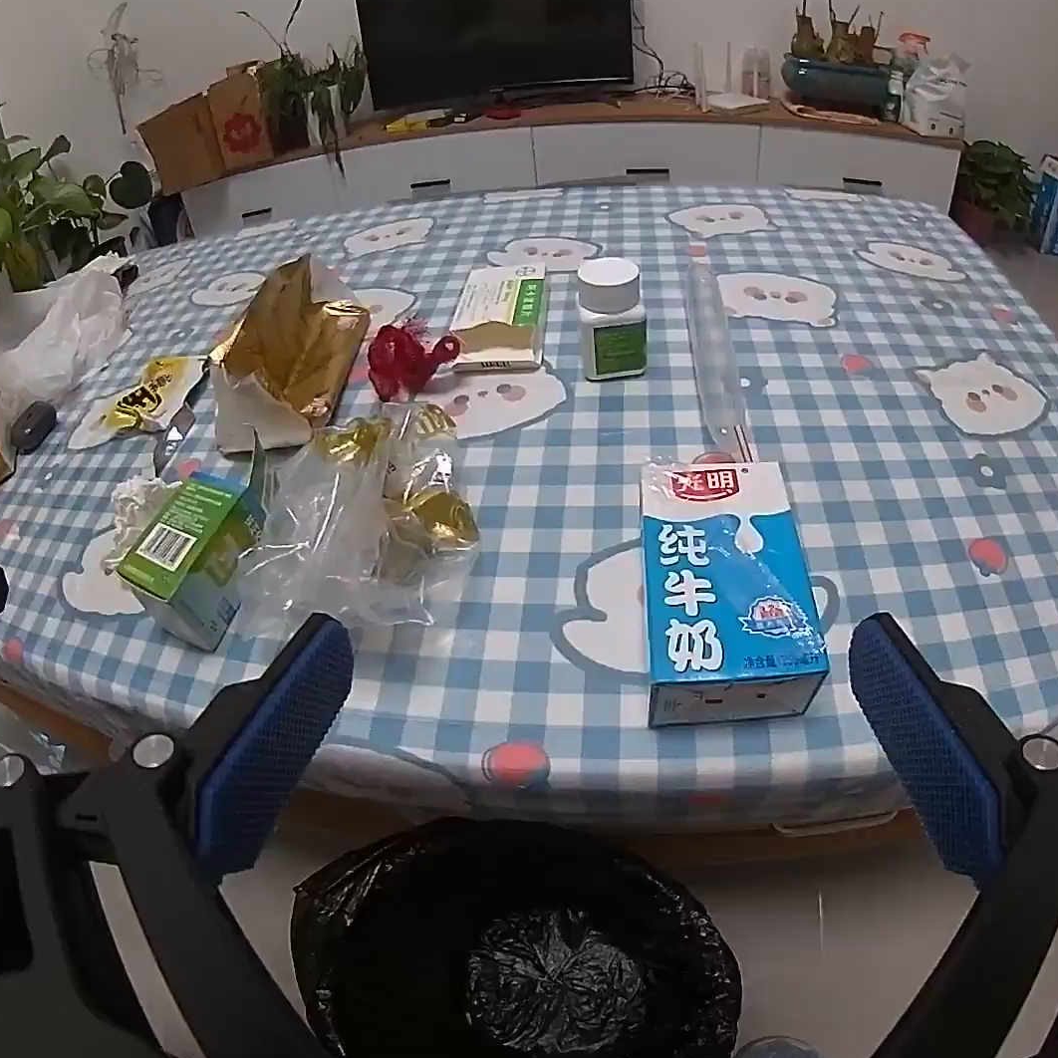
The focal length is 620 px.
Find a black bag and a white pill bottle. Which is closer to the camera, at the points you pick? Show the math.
Black bag: at (462, 955), depth ≈ 44.4 cm
White pill bottle: at (612, 313), depth ≈ 35.5 cm
Depths: 35.5 < 44.4
Closer: white pill bottle
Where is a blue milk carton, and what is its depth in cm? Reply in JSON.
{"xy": [733, 623], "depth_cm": 21.4}
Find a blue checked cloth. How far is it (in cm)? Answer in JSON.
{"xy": [966, 483], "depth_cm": 31.0}
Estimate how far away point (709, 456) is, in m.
0.335
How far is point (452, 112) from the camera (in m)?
1.440
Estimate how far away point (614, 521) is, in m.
0.306
